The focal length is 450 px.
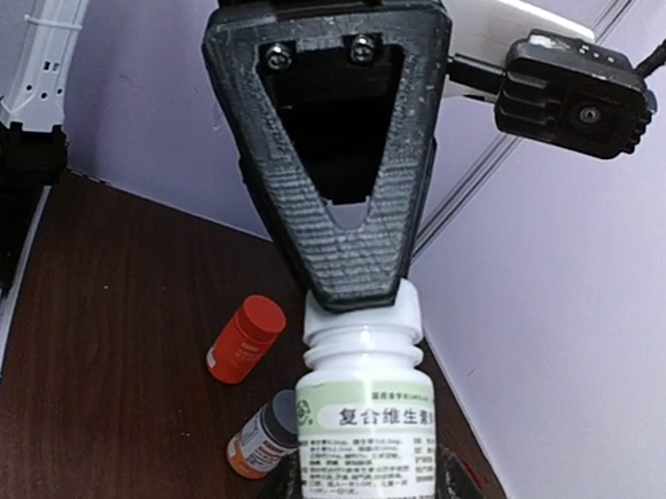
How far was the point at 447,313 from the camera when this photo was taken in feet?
2.911

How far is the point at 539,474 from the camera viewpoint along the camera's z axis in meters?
0.629

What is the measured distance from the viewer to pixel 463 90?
15.2 cm

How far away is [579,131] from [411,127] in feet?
0.262

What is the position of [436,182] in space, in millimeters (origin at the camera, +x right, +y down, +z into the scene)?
(214, -138, 915)

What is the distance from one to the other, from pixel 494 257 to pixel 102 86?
746 millimetres

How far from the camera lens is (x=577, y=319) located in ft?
2.188

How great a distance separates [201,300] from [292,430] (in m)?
0.267

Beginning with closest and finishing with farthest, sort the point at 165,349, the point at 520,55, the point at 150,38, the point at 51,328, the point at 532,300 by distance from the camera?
1. the point at 520,55
2. the point at 51,328
3. the point at 165,349
4. the point at 150,38
5. the point at 532,300

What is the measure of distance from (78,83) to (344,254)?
2.157ft

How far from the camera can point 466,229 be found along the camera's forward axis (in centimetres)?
91.3

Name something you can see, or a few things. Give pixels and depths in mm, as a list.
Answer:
- bottle (365,448): 74 mm

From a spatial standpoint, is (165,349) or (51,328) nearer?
(51,328)

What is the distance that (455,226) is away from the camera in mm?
941

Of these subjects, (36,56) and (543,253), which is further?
(543,253)

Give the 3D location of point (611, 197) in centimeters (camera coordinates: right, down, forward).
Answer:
(47.5, -8.6, 67.0)

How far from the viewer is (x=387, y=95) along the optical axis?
4.61 inches

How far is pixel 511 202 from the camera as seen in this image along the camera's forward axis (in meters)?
0.839
